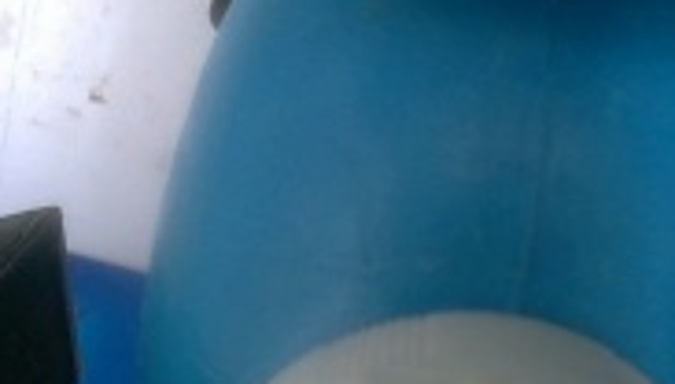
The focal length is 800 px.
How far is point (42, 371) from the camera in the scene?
0.092 m

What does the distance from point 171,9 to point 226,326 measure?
0.990ft

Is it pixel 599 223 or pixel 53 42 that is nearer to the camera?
pixel 599 223

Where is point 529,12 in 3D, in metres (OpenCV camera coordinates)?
(0.016, -0.015, 0.068)

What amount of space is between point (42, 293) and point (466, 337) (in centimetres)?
5.5

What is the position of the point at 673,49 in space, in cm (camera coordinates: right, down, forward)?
(2.9, -1.2, 6.9)

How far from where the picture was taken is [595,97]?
67mm

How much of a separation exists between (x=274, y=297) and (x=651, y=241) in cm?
3.2

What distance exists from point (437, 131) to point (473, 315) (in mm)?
16

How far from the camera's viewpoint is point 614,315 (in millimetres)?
66

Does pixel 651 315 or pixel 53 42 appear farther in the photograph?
pixel 53 42

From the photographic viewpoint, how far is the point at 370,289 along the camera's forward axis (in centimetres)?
6.7

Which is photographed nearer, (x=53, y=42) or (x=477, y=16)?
(x=477, y=16)

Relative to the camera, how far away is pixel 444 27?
0.069 meters

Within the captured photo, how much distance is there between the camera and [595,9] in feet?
0.223

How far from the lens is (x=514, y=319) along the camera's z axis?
2.55 inches

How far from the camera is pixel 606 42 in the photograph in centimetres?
6.8

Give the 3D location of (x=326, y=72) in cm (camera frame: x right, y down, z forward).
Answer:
(-0.1, -1.2, 8.3)

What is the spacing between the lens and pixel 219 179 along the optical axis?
7.6 centimetres

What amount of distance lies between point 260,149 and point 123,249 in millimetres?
326

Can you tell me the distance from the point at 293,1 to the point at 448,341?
3.5 centimetres
